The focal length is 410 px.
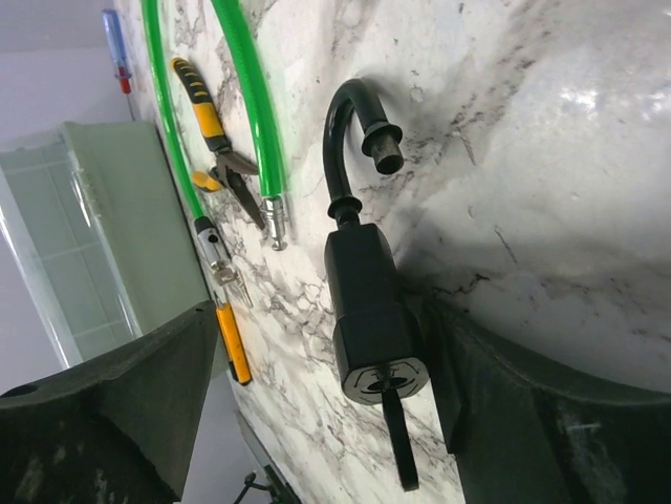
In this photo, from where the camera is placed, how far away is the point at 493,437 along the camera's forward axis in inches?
3.54

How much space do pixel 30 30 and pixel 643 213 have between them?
821 mm

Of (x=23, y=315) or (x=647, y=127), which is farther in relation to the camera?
(x=23, y=315)

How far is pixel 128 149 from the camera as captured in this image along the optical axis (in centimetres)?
54.9

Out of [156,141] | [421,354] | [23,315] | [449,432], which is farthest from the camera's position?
[23,315]

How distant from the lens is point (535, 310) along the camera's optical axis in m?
0.113

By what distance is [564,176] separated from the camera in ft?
0.309

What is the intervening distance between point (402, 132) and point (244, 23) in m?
0.142

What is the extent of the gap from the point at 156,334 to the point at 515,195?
0.334 feet

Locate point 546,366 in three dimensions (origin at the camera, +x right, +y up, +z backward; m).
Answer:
(0.042, -0.023, -0.083)

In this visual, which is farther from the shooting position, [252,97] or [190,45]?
[190,45]

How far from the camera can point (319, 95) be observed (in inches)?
6.90

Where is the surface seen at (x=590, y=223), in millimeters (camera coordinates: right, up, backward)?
(57, 7, -92)

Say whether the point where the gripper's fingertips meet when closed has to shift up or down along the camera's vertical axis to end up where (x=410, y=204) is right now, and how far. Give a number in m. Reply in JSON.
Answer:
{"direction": "up", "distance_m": 0.037}

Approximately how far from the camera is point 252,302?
40.8 centimetres

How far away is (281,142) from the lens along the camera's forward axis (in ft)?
0.736

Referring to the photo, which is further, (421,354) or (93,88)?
(93,88)

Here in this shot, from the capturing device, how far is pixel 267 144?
22.4 centimetres

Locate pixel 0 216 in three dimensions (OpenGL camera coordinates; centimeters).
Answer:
(-41.5, 4.7, -49.8)

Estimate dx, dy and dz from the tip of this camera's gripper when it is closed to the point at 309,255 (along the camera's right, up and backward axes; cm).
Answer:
(-1.1, 1.9, -9.2)

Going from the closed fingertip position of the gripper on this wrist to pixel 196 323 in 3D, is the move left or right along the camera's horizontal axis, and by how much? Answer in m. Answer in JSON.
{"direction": "left", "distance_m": 0.039}

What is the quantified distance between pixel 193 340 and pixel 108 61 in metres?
0.793

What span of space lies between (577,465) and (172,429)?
0.096 meters

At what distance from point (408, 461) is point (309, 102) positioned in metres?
0.148

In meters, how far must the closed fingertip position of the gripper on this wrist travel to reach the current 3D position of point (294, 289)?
0.138

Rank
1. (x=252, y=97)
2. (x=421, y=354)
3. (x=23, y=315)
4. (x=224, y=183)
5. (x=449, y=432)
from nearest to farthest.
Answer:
(x=421, y=354) → (x=449, y=432) → (x=252, y=97) → (x=224, y=183) → (x=23, y=315)

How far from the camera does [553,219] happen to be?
10.0 centimetres
